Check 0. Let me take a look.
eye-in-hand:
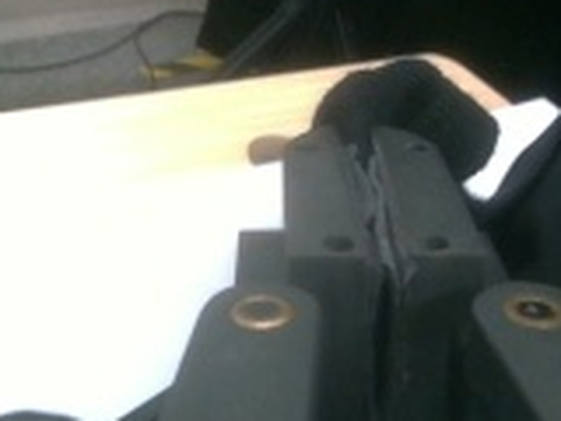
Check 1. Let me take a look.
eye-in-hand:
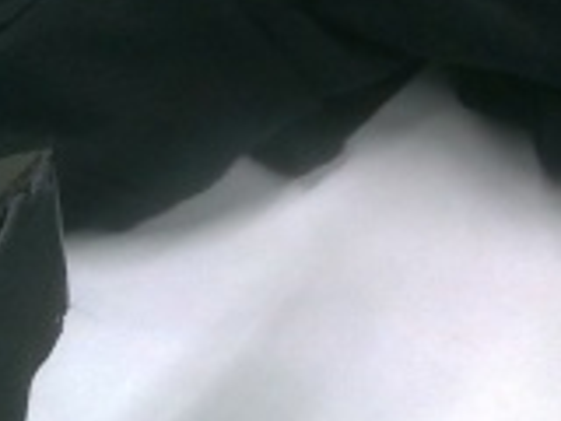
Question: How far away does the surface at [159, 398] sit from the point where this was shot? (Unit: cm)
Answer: around 14.9 cm

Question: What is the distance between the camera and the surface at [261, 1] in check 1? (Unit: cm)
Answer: around 17.0 cm

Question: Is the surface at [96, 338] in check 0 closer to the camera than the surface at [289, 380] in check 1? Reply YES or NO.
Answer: NO

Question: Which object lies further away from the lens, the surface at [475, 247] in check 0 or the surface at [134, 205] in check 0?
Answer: the surface at [134, 205] in check 0

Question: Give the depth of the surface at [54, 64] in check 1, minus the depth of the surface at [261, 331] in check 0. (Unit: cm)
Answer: 10.2 cm

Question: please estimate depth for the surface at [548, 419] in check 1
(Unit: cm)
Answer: around 15.5 cm

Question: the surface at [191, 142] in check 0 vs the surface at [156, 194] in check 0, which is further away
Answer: the surface at [191, 142] in check 0

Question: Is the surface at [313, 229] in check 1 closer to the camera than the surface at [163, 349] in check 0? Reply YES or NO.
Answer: YES

